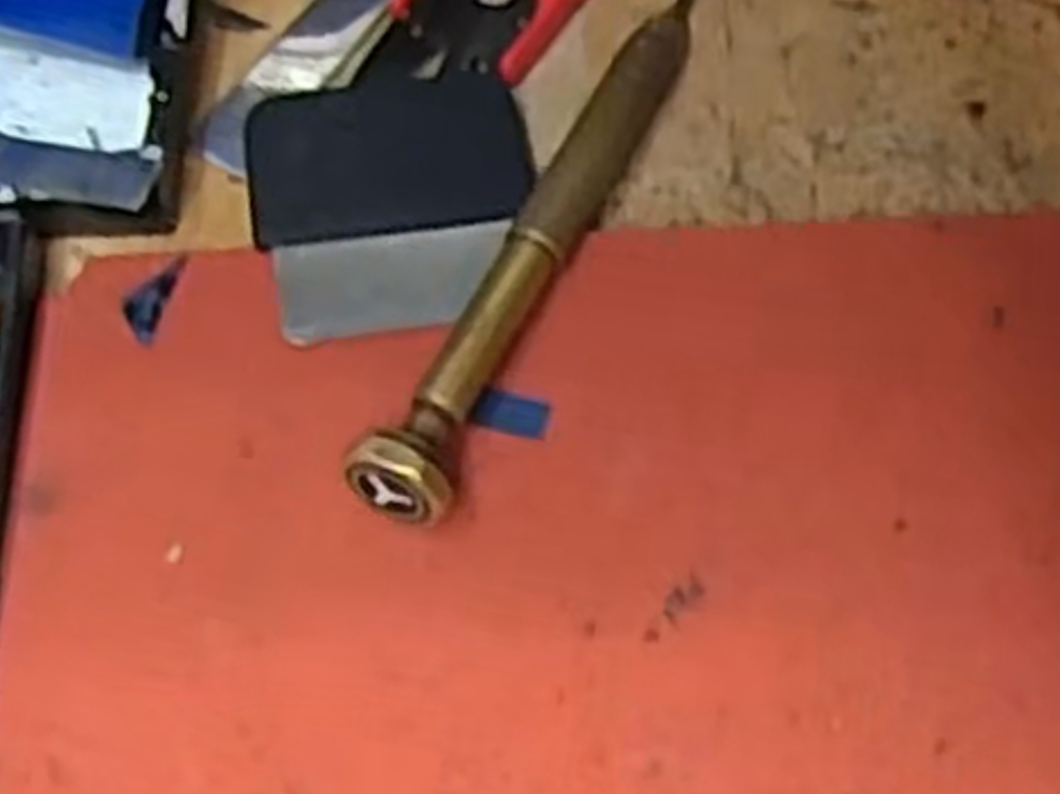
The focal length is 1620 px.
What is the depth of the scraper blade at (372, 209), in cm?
23.2
